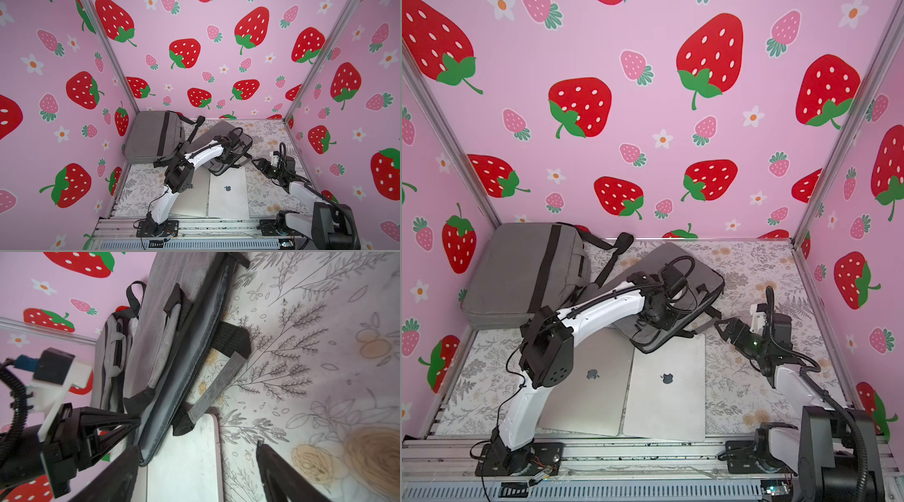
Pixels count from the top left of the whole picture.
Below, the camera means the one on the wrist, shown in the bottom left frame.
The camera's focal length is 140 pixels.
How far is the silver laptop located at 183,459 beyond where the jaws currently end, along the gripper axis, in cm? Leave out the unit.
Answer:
8
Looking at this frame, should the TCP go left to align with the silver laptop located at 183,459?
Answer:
yes
